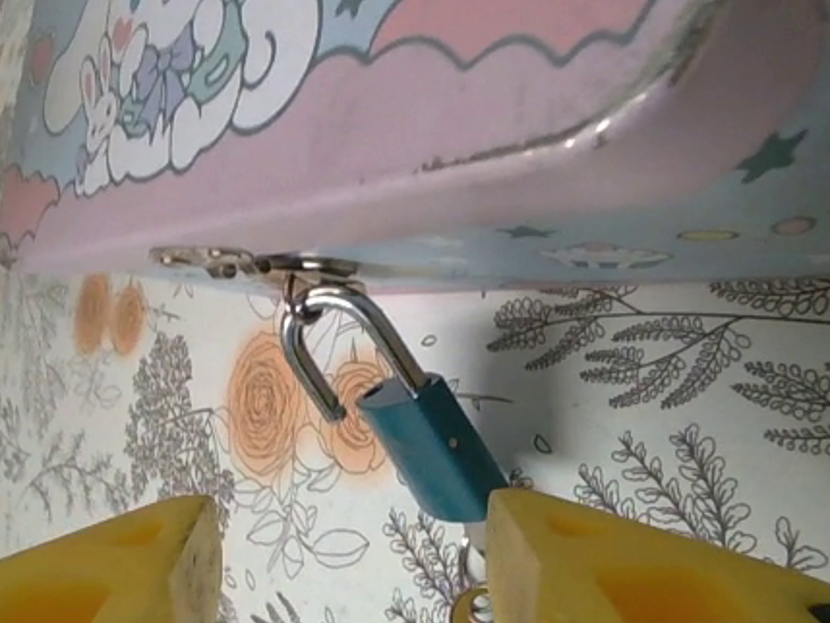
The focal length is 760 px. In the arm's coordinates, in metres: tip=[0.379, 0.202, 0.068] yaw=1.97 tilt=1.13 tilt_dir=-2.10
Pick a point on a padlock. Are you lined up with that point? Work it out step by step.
Padlock: pixel (432, 444)
Going straight down, the gripper lands at: (607, 524)
Gap right in the image: about -0.015 m
Gap up in the image: about 0.013 m
Image right, in the arm's axes = (cos(yaw), sin(yaw)) = (cos(1.97), sin(1.97)) = (-0.389, 0.921)
Image up, in the arm's axes = (-sin(yaw), cos(yaw)) = (-0.921, -0.389)
Move = gap right * image right + gap up * image up = -0.015 * (-0.389, 0.921) + 0.013 * (-0.921, -0.389) = (-0.006, -0.019) m
Target = tip + move = (0.379, 0.202) + (-0.006, -0.019) = (0.373, 0.183) m
Distance to move = sqrt((-0.006)^2 + (-0.019)^2) = 0.01992 m
Lined up (within 0.02 m)? 0.01992 < 0.02, so yes
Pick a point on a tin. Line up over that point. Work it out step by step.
Tin: pixel (494, 66)
Going straight down, the gripper lands at: (607, 524)
Gap right in the image: about 0.044 m, after correcting for the viewing angle (in raw pixels, the point is left of the landing spot)
Gap up in the image: about 0.033 m
Image right, in the arm's axes = (cos(yaw), sin(yaw)) = (cos(1.97), sin(1.97)) = (-0.389, 0.921)
Image up, in the arm's axes = (-sin(yaw), cos(yaw)) = (-0.921, -0.389)
Move = gap right * image right + gap up * image up = 0.044 * (-0.389, 0.921) + 0.033 * (-0.921, -0.389) = (-0.048, 0.028) m
Target = tip + move = (0.379, 0.202) + (-0.048, 0.028) = (0.331, 0.230) m
Distance to move = sqrt((-0.048)^2 + 0.028^2) = 0.056 m
Already lined up (within 0.02 m)? 0.056 >= 0.02, so no
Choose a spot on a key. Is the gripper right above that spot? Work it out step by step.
Key: pixel (471, 622)
Going straight down, the gripper lands at: (607, 524)
Gap right in the image: about -0.032 m
Gap up in the image: about -0.017 m
Image right, in the arm's axes = (cos(yaw), sin(yaw)) = (cos(1.97), sin(1.97)) = (-0.389, 0.921)
Image up, in the arm's axes = (-sin(yaw), cos(yaw)) = (-0.921, -0.389)
Move = gap right * image right + gap up * image up = -0.032 * (-0.389, 0.921) + (-0.017) * (-0.921, -0.389) = (0.028, -0.023) m
Target = tip + move = (0.379, 0.202) + (0.028, -0.023) = (0.407, 0.179) m
Distance to move = sqrt(0.028^2 + (-0.023)^2) = 0.036 m
Lined up (within 0.02 m)? 0.036 >= 0.02, so no
